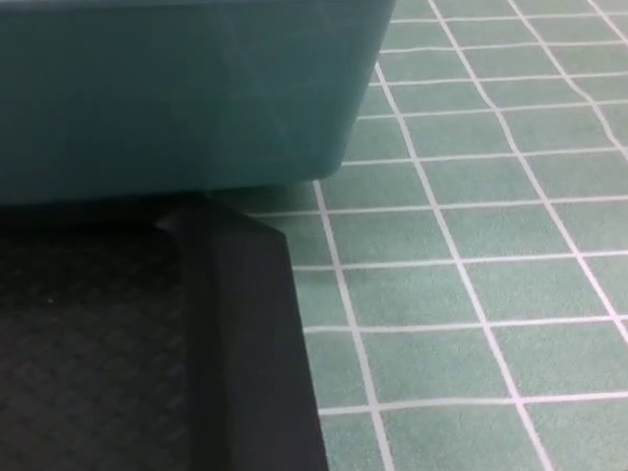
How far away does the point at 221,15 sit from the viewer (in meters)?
0.330

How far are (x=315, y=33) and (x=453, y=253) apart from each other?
106 millimetres

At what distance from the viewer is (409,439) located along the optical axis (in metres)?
0.309

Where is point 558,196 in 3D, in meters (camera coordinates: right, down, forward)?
(0.105, -0.017, 0.428)

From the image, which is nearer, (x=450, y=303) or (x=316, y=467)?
(x=316, y=467)

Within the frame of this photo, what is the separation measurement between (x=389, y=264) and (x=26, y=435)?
0.154m

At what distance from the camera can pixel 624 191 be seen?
1.424ft

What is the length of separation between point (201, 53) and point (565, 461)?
0.593 feet

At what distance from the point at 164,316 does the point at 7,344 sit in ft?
0.180

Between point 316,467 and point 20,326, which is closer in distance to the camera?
point 316,467

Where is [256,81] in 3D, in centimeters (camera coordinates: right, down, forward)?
(-2.1, -5.5, 35.6)

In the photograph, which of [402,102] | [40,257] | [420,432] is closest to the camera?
[420,432]

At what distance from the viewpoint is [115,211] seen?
38.9cm

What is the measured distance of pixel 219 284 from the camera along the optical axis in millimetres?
322

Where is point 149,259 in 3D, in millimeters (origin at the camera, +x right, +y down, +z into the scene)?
(-64, 9, 379)

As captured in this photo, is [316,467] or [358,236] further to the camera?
[358,236]

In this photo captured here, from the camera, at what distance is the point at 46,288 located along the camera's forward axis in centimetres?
36.2

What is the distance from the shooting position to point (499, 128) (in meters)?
0.476

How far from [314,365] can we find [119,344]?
0.068m

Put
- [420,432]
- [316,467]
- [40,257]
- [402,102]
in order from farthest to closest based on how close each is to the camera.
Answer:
[402,102] → [40,257] → [420,432] → [316,467]

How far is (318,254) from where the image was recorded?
1.275ft

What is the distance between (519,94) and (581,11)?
12.3 cm

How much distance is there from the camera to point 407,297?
1.208 ft
